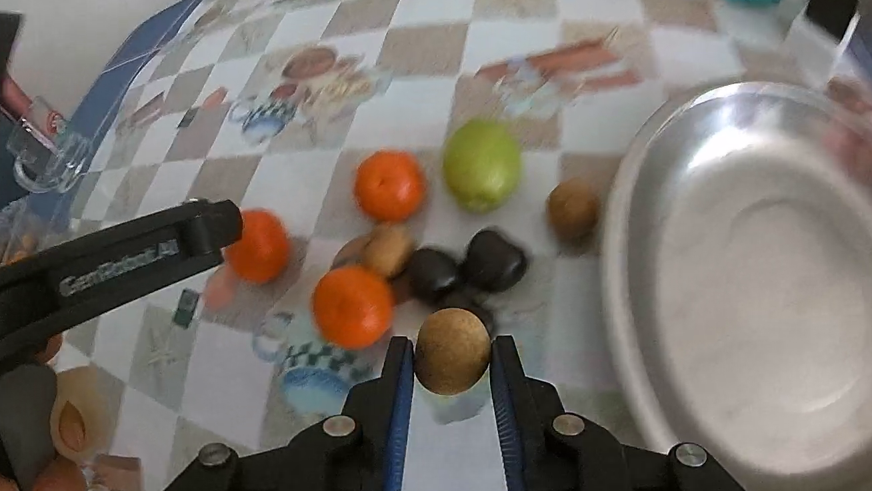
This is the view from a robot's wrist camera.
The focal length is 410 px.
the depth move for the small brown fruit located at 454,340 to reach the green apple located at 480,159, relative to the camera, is farther
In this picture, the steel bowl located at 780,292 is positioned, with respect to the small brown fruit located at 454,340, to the right.
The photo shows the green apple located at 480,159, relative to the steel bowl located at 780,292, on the left.
